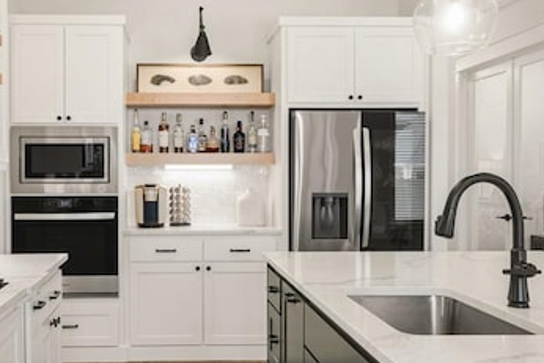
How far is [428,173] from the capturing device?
14.6ft

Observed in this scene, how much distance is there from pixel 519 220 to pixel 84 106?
308 centimetres

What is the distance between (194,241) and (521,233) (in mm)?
2717

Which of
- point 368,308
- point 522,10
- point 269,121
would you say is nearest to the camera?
point 368,308

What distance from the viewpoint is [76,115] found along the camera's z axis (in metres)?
4.12

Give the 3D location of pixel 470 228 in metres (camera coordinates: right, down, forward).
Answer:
(1.83, 0.44, 6.14)

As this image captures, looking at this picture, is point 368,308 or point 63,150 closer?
point 368,308

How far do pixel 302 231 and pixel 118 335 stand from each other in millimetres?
1445

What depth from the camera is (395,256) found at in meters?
2.76

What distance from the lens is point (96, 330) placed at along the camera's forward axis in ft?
13.7

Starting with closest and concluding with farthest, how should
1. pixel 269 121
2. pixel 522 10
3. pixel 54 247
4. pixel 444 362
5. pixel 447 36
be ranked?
pixel 444 362 < pixel 447 36 < pixel 54 247 < pixel 269 121 < pixel 522 10

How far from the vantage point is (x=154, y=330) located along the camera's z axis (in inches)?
167

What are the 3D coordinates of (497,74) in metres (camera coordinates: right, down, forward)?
(2.05, -0.99, 6.10)

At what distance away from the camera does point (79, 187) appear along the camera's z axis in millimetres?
4091

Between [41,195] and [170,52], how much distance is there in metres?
1.56

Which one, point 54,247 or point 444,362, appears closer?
point 444,362

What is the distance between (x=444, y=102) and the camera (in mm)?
4520

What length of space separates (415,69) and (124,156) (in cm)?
211

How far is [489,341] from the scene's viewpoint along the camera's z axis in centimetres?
142

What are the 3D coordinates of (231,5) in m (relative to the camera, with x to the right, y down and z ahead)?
(-0.32, -1.39, 4.93)

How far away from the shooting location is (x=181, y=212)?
4542 millimetres

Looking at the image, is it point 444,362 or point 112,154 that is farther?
point 112,154

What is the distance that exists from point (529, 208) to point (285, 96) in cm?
260
